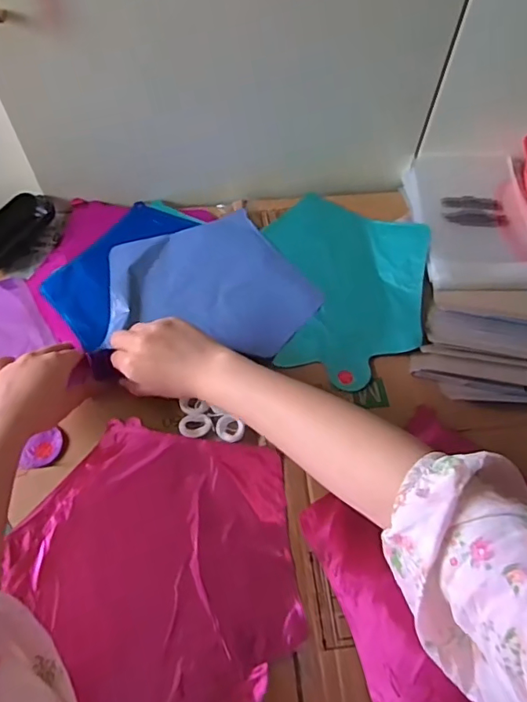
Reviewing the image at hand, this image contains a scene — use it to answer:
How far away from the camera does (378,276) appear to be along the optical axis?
62.2cm

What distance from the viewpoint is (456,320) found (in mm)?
591

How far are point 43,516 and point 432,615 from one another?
327 millimetres

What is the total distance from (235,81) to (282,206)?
0.16 m

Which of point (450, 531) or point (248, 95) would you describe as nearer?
point (450, 531)

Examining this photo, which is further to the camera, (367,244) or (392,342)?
(367,244)

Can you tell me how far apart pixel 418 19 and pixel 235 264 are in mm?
321

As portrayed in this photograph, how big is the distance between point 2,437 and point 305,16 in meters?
0.54

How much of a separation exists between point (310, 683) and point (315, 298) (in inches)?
14.57

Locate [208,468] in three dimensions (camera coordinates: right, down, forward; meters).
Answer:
(-0.050, 0.109, 0.494)

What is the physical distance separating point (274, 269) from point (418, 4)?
30.9 centimetres

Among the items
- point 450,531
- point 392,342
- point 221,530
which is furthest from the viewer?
point 392,342

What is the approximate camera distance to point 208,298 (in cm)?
59.2

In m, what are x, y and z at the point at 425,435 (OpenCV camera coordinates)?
(0.162, 0.084, 0.536)

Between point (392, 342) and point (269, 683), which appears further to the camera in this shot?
point (392, 342)

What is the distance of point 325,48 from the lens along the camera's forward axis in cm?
61.8

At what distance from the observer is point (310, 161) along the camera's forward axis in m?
0.70

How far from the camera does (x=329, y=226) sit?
0.67m

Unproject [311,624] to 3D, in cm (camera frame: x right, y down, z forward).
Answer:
(4.0, 22.6, 44.2)

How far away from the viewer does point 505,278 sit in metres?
0.61

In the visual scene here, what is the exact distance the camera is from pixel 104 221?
656mm

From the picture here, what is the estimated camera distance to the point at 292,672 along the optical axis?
1.399 ft

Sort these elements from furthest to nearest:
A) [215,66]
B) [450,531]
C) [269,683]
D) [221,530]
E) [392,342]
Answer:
1. [215,66]
2. [392,342]
3. [221,530]
4. [269,683]
5. [450,531]
